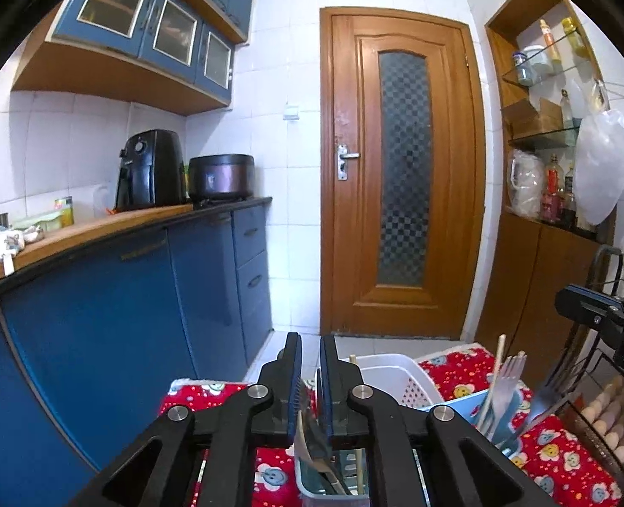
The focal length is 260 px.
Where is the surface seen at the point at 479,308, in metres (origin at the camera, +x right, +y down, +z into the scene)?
(0.947, 0.297, 1.233)

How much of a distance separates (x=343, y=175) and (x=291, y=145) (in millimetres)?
306

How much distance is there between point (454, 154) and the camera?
44.24 inches

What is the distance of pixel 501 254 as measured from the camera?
3.351ft

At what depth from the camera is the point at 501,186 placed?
3.381 ft

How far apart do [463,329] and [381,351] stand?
54.7 cm

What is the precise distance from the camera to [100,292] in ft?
1.210

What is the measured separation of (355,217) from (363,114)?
1.764 feet

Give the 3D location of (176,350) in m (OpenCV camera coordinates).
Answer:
(-0.375, 0.262, 0.615)

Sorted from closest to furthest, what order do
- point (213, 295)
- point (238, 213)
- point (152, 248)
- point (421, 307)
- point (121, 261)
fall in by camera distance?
1. point (121, 261)
2. point (152, 248)
3. point (213, 295)
4. point (238, 213)
5. point (421, 307)

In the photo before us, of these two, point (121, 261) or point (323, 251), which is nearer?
point (121, 261)

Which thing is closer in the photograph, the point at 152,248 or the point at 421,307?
the point at 152,248

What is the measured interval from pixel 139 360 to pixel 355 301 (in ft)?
3.739

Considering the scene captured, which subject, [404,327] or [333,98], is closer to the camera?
[333,98]

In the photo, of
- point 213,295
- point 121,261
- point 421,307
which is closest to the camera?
point 121,261

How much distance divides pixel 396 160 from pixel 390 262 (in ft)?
1.750

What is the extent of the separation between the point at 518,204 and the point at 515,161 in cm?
19.9

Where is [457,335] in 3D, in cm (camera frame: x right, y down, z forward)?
(89.0, 48.3, 134.8)

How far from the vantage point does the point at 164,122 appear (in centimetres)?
109.5

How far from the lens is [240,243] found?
1.046 m

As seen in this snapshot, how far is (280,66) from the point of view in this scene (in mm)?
1137

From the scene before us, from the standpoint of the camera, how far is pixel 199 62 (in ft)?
2.772

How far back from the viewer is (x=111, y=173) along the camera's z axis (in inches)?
31.95
